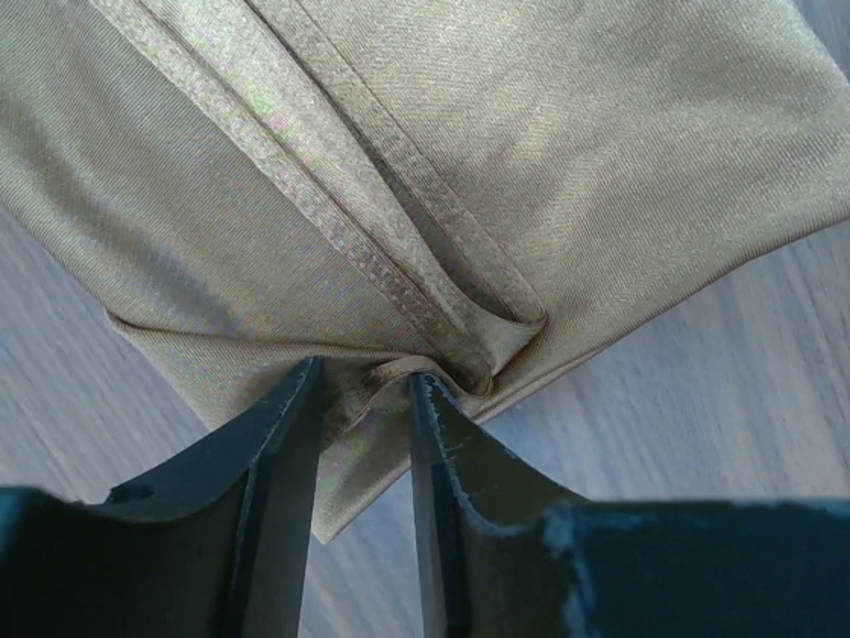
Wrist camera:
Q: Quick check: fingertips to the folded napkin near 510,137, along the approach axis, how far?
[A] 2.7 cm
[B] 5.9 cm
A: [A] 2.7 cm
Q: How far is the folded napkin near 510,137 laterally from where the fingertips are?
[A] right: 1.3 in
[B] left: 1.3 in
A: [A] right: 1.3 in
